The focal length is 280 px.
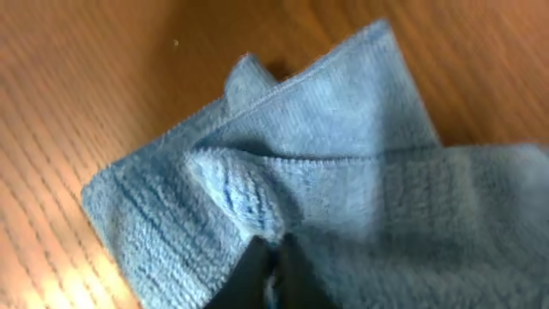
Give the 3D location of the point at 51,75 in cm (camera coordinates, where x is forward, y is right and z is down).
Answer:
(13.9, -11.1, -3.9)

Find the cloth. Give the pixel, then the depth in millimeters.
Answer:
(344, 120), 121 millimeters

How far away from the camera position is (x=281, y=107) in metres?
0.124

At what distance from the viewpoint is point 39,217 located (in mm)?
132

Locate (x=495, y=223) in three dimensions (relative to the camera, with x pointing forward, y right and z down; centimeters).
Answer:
(10.9, 8.8, 2.8)

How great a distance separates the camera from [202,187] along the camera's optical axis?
117 mm

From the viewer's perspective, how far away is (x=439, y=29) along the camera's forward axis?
0.519ft

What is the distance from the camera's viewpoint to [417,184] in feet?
0.368

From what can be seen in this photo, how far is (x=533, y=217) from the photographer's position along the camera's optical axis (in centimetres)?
11.0

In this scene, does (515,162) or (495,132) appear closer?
(515,162)

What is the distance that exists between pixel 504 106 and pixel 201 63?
17.0cm

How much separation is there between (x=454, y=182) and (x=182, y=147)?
11.5 centimetres

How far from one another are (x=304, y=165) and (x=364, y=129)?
3.1cm

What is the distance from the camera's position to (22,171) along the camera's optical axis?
0.134 meters

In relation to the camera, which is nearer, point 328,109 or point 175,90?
point 328,109

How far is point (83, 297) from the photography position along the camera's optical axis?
5.10 inches

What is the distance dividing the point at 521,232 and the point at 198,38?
0.169m
